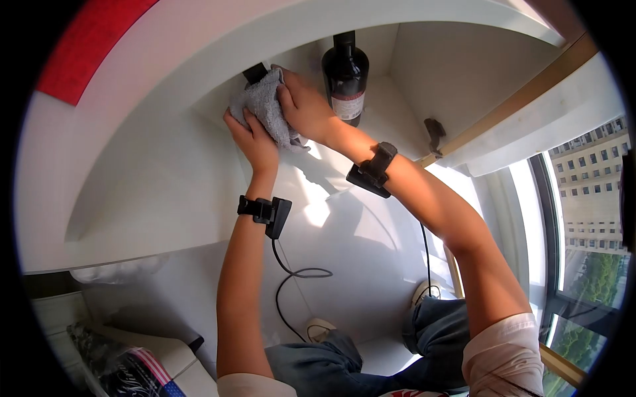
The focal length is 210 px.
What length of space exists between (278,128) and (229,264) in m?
0.198

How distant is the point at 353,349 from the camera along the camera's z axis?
428mm

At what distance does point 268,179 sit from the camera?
0.975 ft

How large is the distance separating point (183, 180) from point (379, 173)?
0.351m

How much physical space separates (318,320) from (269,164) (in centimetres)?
43.5

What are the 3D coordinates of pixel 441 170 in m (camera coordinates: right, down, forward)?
(0.336, -0.089, 0.517)

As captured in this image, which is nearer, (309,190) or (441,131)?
(441,131)

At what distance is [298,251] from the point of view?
548 mm

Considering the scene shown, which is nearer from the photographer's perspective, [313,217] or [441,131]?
[441,131]

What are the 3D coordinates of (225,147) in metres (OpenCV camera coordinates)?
(-0.211, -0.114, 0.388)

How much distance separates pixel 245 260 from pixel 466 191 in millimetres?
599

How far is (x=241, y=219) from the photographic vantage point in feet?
0.907

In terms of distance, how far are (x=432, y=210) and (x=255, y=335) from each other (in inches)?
10.48

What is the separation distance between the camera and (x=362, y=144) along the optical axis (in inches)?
9.05

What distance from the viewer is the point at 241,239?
264 millimetres

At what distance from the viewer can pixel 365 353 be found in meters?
0.527

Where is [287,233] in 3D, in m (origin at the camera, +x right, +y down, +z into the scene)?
(-0.103, 0.087, 0.549)

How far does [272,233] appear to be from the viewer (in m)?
0.329

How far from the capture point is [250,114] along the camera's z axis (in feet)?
0.841

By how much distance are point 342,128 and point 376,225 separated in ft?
1.125
